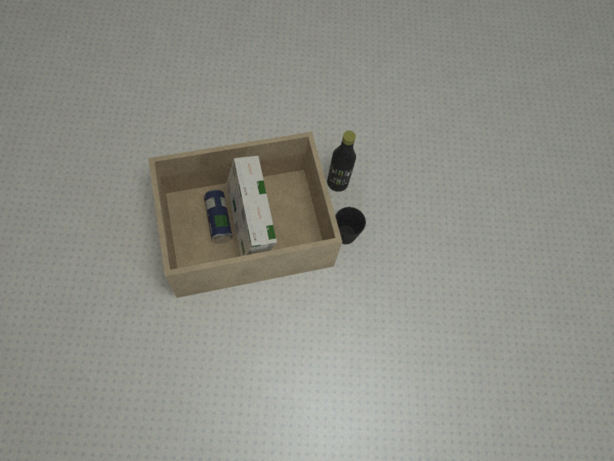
Find the distance between pixel (272, 9) and the camera. Measure in m.

1.73 m

distance the cup located at (350, 223) and the box located at (250, 207)
Measure in m.

0.33 m

Estimate the distance between the camera and pixel (351, 192). Measure in m.

1.50 m

Pixel (576, 99) — depth, in m?

1.67 m

From the camera's point of view, which is nearer: the cup located at (350, 223) or the box located at (250, 207)?

the box

Could you tell me how far apart the can located at (218, 217) and the bottle located at (342, 163) really are, in m?

0.34 m

the depth at the bottle located at (342, 163), in m?

1.36 m

